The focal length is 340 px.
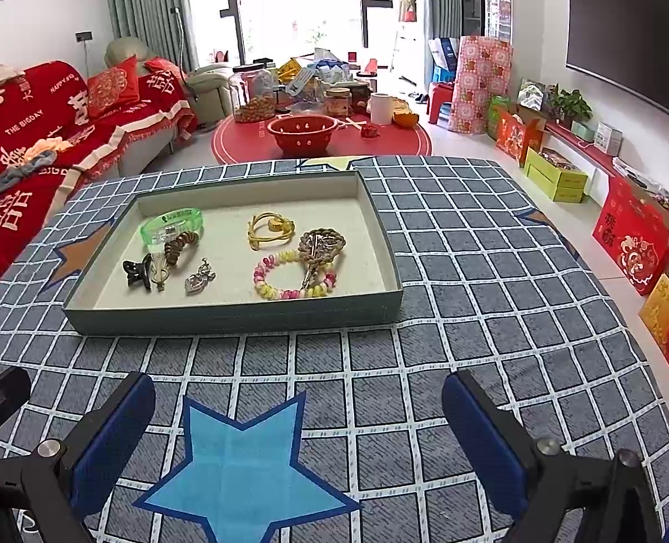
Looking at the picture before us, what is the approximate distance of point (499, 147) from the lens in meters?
2.121

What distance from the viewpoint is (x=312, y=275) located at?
0.971 feet

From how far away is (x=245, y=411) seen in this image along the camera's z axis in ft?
0.682

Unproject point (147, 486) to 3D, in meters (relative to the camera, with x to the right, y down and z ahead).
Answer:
(-0.113, 0.136, 0.159)

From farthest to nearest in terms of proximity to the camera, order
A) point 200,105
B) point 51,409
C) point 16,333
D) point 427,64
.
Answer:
point 427,64 > point 200,105 > point 16,333 > point 51,409

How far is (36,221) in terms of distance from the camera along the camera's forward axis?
765mm

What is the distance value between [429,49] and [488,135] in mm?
1174

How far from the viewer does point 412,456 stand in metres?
0.184

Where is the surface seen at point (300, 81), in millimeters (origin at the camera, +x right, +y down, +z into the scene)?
(-116, -748, 1195)

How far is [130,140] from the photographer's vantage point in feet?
4.432

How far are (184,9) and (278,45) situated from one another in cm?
177.5

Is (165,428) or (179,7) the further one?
(179,7)

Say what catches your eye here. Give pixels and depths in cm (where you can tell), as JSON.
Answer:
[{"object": "brown bead string", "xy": [321, 244]}, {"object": "pink-yellow bead bracelet", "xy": [293, 278]}, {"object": "silver heart pendant", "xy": [199, 278], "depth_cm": 29.5}, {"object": "green bangle", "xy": [171, 225]}, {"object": "shallow grey-green tray", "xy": [240, 318], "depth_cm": 24.5}, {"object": "yellow cord bracelet", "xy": [271, 228]}]

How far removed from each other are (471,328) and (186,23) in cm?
351.0

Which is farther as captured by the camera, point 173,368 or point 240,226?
point 240,226

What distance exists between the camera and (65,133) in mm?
1359

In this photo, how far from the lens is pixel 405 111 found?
1044 mm

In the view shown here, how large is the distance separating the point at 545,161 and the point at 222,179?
1.792m
